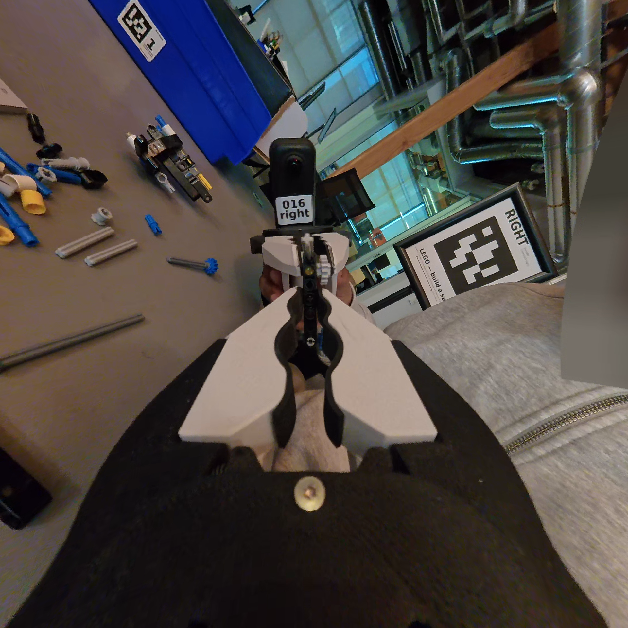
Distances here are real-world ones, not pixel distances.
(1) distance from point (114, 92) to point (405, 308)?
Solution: About 153.9 cm
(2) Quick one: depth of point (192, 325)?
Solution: About 18.3 cm
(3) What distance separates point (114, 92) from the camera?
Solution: About 23.5 cm
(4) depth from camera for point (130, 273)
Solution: About 15.8 cm
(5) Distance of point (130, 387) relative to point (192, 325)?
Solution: About 6.3 cm
